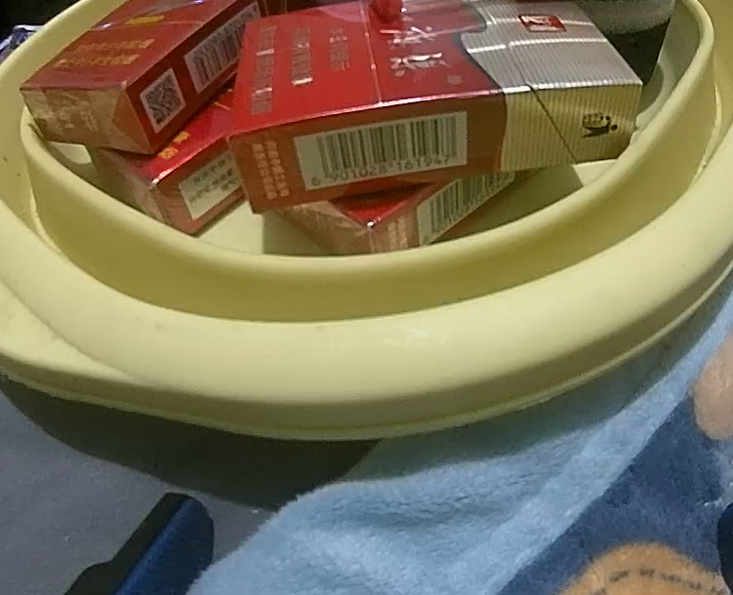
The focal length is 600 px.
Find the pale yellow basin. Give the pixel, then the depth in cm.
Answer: 372,364, 8.9 centimetres
